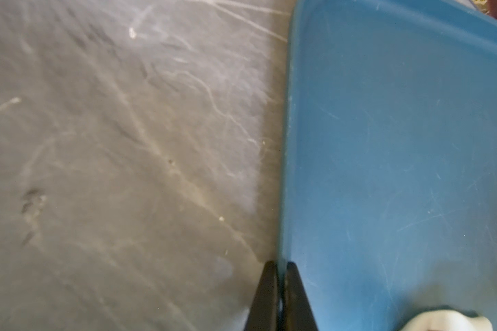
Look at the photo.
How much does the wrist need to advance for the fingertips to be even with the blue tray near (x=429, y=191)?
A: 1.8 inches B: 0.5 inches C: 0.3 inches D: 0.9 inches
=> A: 1.8 inches
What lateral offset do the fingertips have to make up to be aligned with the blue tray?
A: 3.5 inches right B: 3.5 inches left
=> A: 3.5 inches right
